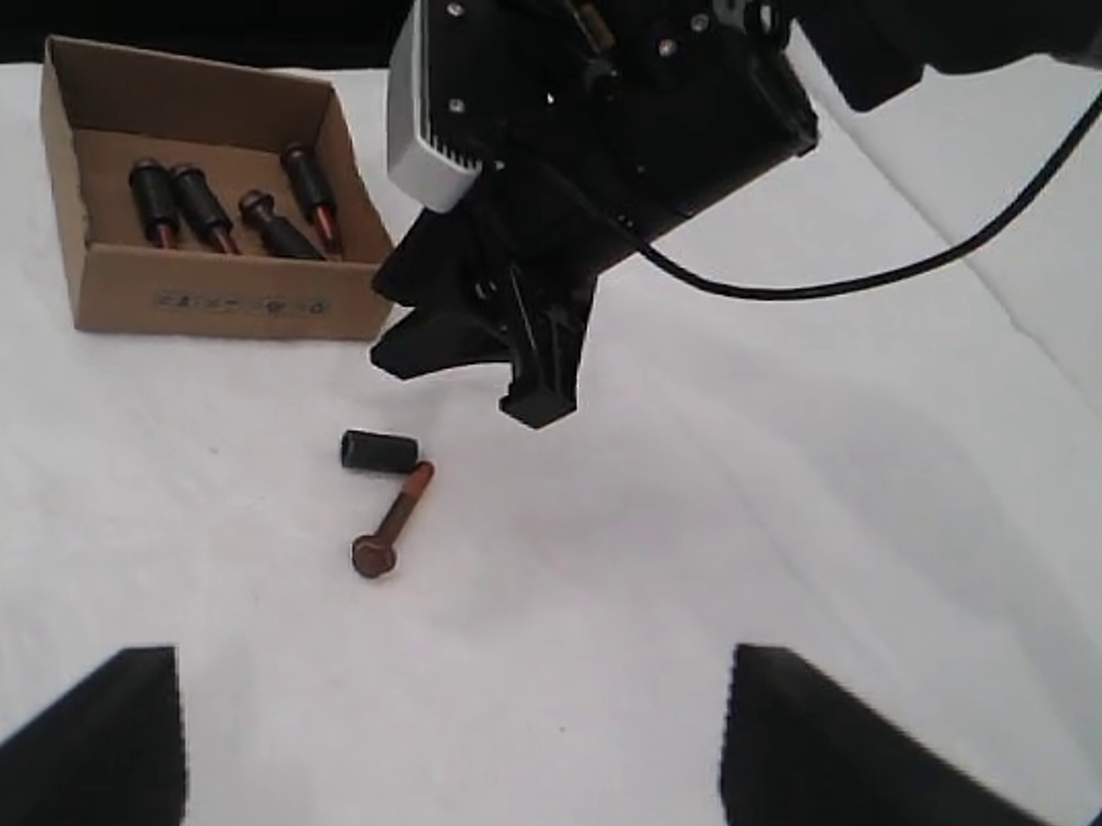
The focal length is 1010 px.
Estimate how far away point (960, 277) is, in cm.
79.8
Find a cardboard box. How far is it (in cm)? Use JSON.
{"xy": [116, 104], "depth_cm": 52.3}
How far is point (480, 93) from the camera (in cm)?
30.0
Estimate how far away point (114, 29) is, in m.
0.596
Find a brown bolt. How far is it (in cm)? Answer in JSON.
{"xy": [371, 551], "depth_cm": 42.5}
